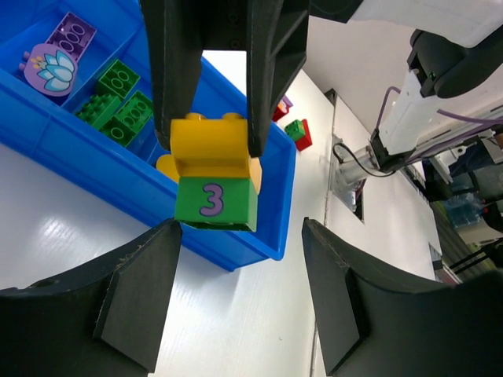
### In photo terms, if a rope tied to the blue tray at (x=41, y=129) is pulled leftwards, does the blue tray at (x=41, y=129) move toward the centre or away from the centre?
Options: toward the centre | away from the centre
away from the centre

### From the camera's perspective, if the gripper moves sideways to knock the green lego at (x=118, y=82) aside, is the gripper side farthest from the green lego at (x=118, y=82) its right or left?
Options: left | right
right

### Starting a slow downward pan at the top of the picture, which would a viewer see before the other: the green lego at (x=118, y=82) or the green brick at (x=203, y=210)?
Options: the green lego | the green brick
the green lego

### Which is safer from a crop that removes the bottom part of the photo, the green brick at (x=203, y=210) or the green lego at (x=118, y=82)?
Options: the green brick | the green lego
the green lego

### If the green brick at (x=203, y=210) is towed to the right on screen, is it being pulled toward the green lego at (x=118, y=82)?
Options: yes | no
no

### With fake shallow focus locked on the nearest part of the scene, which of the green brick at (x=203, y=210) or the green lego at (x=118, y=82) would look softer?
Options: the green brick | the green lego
the green lego

